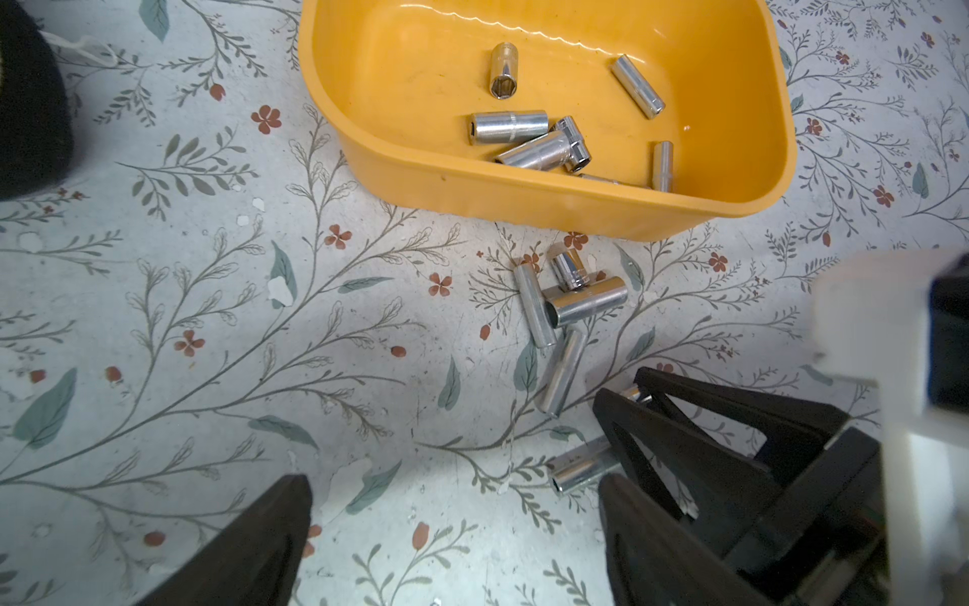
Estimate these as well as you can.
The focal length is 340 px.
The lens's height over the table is 186 mm.
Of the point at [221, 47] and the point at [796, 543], the point at [796, 543] is higher.
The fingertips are 83 mm off the table.
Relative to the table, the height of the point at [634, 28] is 19 mm.
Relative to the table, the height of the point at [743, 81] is 44 mm.
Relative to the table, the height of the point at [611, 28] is 16 mm.
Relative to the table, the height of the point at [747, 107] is 44 mm.
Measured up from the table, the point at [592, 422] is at 0 mm.
